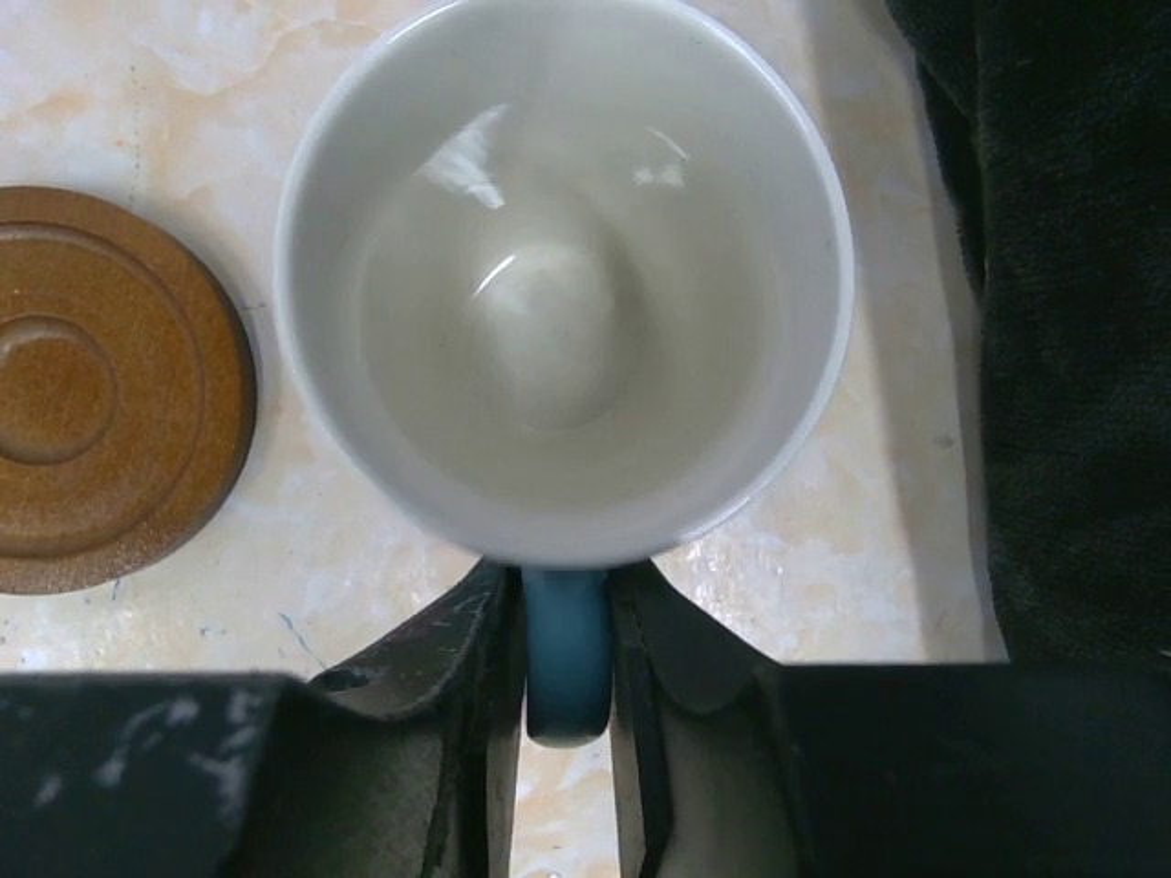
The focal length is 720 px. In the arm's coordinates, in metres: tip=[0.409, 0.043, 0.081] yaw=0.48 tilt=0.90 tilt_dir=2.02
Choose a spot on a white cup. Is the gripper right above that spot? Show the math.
White cup: at (562, 277)
Where the gripper would land: (567, 542)
Offset right in the picture ~ -0.001 m
Offset up in the picture ~ 0.057 m
Picture right, in the arm's axes = (cos(yaw), sin(yaw)) = (cos(0.48), sin(0.48)) = (0.887, 0.462)
Picture up, in the arm's axes = (-sin(yaw), cos(yaw)) = (-0.462, 0.887)
Move = offset right * picture right + offset up * picture up = -0.001 * (0.887, 0.462) + 0.057 * (-0.462, 0.887) = (-0.027, 0.050) m
Goal = tip + move = (0.409, 0.043) + (-0.027, 0.050) = (0.382, 0.093) m
Length of the move = sqrt((-0.027)**2 + 0.050**2) = 0.057 m
Lined up (within 0.02 m)? 0.057 >= 0.02, so no
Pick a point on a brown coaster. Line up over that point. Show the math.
Brown coaster: at (83, 392)
Where the gripper would land: (567, 542)
Offset right in the picture ~ -0.130 m
Offset up in the picture ~ 0.035 m
Picture right, in the arm's axes = (cos(yaw), sin(yaw)) = (cos(0.48), sin(0.48)) = (0.887, 0.462)
Picture up, in the arm's axes = (-sin(yaw), cos(yaw)) = (-0.462, 0.887)
Move = offset right * picture right + offset up * picture up = -0.130 * (0.887, 0.462) + 0.035 * (-0.462, 0.887) = (-0.131, -0.029) m
Goal = tip + move = (0.409, 0.043) + (-0.131, -0.029) = (0.278, 0.014) m
Length of the move = sqrt((-0.131)**2 + (-0.029)**2) = 0.134 m
Lined up already (within 0.02 m)? 0.134 >= 0.02, so no
